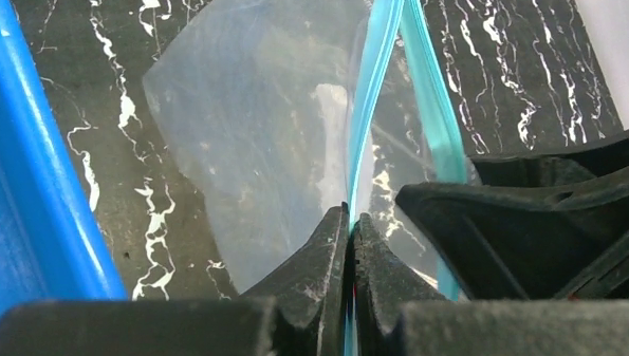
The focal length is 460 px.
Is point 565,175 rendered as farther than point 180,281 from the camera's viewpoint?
No

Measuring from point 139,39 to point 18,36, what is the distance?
16.0cm

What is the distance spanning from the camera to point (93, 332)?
0.112ft

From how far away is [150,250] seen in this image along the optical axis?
369 millimetres

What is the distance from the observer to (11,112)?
241 mm

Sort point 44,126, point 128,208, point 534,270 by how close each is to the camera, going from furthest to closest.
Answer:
point 128,208
point 44,126
point 534,270

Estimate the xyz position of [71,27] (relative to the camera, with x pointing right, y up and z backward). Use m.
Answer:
(-0.197, 0.123, -0.384)

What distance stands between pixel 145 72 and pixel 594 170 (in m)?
0.350

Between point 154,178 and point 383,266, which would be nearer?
point 383,266

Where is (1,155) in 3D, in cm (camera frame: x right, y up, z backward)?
(-21.6, 1.6, -33.5)

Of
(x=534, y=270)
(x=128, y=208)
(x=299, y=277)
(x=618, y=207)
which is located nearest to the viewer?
(x=299, y=277)

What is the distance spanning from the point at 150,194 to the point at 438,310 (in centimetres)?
37.3

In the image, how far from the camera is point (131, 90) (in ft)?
1.285

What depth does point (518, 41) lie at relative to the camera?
627 mm

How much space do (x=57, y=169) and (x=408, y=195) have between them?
6.95 inches

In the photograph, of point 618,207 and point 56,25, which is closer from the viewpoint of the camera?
point 618,207

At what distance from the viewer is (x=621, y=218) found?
136mm

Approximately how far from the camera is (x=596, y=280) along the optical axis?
144 mm

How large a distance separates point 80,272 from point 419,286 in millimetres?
207

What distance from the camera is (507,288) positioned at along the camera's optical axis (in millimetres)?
178

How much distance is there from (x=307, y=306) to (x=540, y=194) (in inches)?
4.66

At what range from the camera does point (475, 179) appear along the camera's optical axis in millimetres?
220

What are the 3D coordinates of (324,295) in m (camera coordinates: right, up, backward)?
(0.002, -0.021, -0.081)
